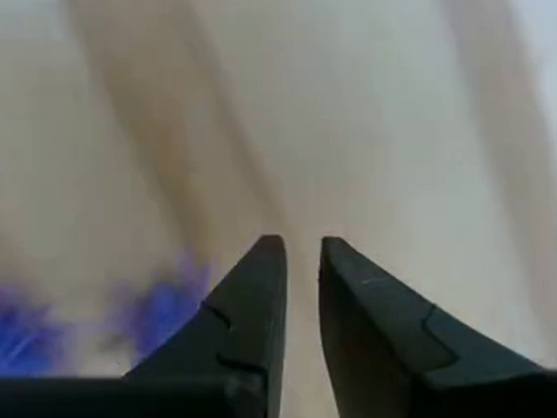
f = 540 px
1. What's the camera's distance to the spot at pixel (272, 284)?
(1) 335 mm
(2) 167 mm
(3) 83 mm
3
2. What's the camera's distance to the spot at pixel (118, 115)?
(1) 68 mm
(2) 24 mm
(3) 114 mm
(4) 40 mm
3
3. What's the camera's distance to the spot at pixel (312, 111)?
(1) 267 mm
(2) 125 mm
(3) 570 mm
2
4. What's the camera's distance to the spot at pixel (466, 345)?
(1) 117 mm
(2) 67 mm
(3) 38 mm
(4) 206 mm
2
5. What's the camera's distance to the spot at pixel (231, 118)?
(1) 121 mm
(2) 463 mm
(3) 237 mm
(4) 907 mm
1
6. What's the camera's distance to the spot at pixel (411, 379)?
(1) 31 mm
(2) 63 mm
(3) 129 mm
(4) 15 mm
2
